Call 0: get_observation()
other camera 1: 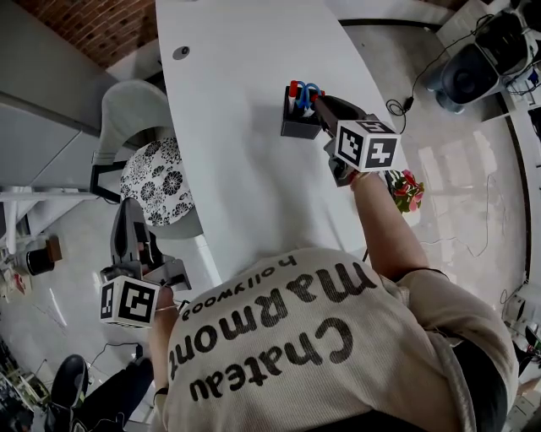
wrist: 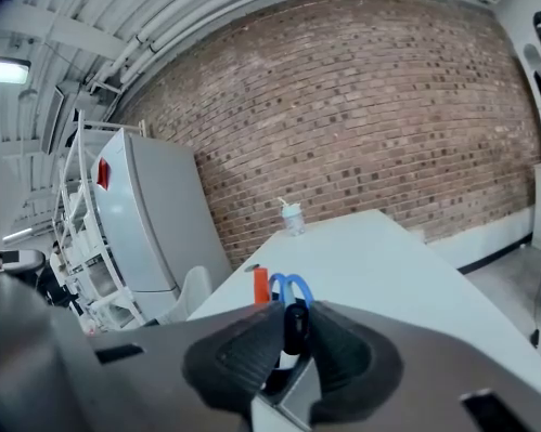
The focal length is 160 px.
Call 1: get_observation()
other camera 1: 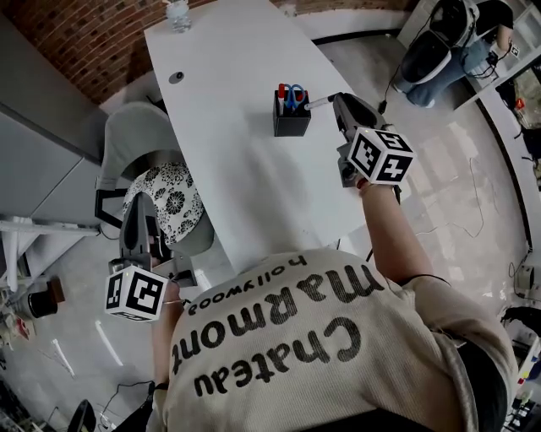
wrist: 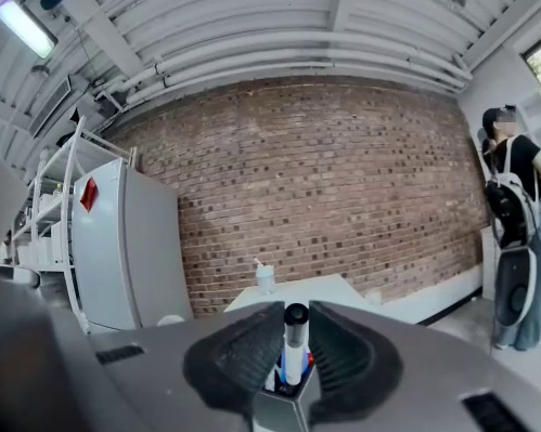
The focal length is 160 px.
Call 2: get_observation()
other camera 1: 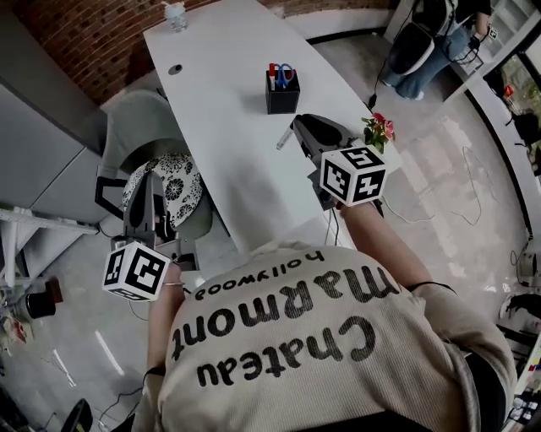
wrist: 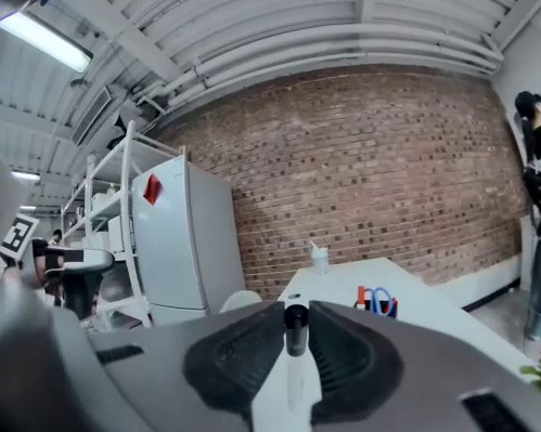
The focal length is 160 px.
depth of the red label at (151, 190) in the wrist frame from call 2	0.896 metres
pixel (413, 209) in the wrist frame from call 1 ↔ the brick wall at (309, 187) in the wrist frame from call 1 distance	0.927 metres
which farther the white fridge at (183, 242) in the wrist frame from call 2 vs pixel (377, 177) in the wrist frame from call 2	pixel (377, 177) in the wrist frame from call 2
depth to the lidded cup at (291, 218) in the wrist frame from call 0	0.765 metres
